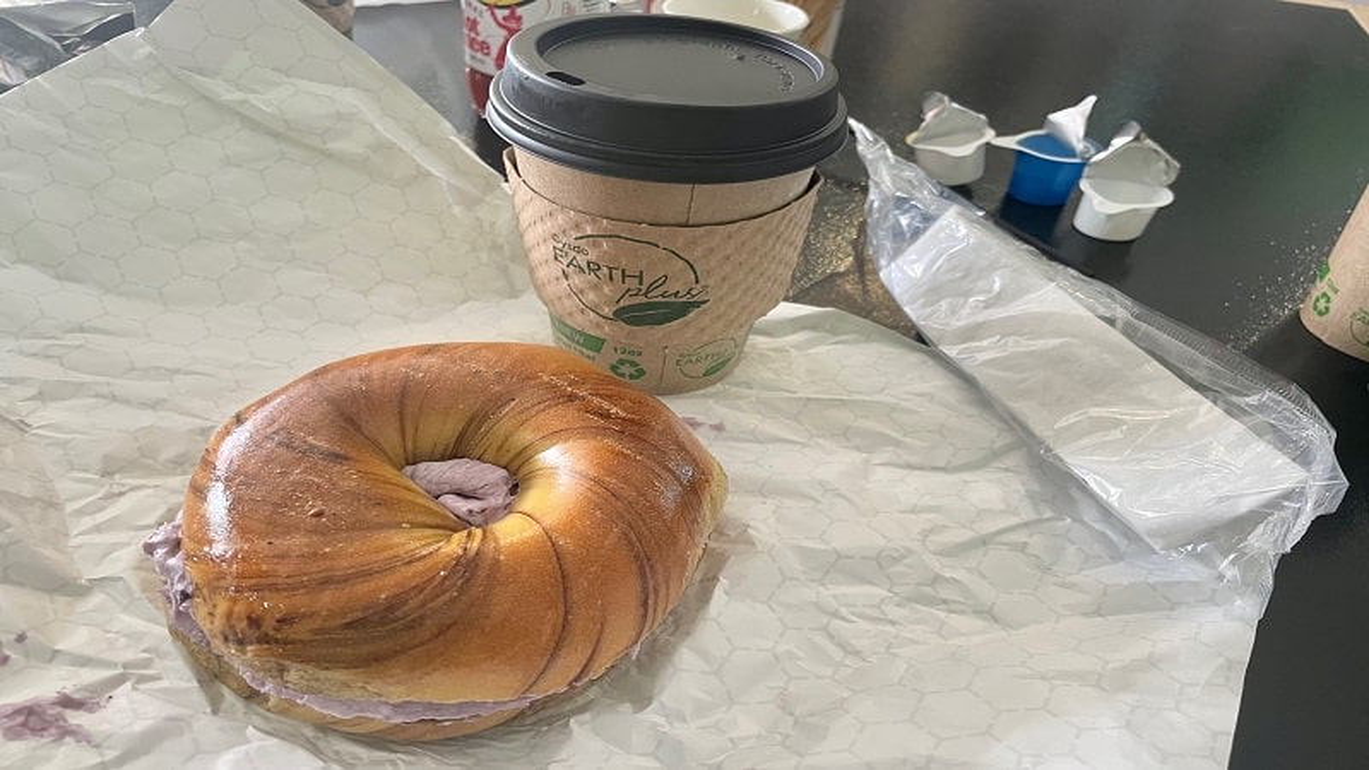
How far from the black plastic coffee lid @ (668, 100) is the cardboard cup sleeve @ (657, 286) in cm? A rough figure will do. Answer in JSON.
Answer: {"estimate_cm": 6}
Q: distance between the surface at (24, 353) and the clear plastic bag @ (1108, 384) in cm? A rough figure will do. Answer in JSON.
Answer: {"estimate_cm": 31}
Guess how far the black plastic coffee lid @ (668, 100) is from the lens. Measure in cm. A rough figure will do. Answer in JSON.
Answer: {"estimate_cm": 33}
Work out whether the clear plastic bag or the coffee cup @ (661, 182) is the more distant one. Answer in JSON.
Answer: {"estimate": "clear plastic bag"}
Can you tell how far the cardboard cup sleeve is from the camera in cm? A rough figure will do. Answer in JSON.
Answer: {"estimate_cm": 38}
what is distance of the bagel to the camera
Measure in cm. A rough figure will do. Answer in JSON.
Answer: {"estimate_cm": 30}
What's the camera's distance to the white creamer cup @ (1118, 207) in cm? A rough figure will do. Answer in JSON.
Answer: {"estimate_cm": 48}
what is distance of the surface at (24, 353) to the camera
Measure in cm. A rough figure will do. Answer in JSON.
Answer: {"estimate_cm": 38}
